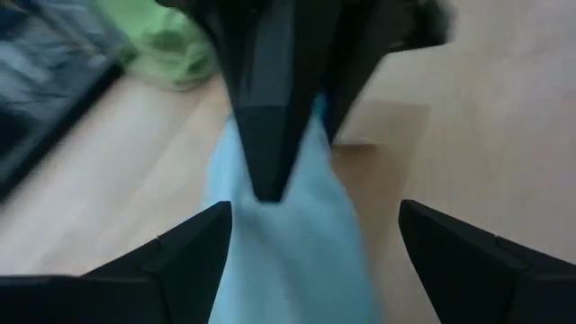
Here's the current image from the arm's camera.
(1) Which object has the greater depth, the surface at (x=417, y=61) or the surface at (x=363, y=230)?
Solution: surface at (x=417, y=61)
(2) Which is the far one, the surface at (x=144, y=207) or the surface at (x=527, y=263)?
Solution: surface at (x=144, y=207)
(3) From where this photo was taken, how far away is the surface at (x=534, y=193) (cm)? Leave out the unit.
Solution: 13.7
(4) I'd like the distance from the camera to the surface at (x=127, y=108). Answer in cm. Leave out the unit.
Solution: 31.8
